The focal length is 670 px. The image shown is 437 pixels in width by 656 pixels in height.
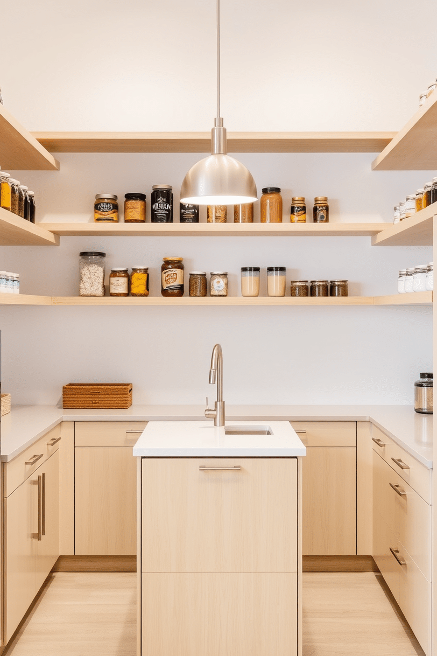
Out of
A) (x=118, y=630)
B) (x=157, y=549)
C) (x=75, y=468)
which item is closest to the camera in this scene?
(x=157, y=549)

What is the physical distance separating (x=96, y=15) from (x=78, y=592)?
312 cm

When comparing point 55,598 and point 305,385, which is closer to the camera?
point 55,598

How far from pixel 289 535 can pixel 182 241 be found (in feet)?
6.56

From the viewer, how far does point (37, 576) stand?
302 cm

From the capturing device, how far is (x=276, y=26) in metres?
3.83

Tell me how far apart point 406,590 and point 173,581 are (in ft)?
3.35

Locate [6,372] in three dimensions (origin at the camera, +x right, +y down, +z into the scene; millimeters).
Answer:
(-1234, 258, 3917)

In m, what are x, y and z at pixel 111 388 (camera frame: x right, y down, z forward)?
(-0.59, 0.33, 3.69)

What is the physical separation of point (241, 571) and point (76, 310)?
202cm

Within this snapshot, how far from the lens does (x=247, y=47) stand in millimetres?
3834

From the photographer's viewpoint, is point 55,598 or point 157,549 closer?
point 157,549

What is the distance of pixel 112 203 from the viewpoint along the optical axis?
3.67 meters

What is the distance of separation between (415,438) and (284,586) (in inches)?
35.1

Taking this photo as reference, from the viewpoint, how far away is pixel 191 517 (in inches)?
94.0

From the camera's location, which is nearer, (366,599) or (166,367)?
(366,599)

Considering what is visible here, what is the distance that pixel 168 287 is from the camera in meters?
3.70

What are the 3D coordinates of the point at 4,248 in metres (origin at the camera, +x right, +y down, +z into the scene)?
(-1.24, -0.46, 3.89)

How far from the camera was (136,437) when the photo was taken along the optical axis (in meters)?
3.45

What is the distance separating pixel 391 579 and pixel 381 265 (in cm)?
172

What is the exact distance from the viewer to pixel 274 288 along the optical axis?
369 cm

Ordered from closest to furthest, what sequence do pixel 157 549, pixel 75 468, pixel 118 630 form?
pixel 157 549
pixel 118 630
pixel 75 468
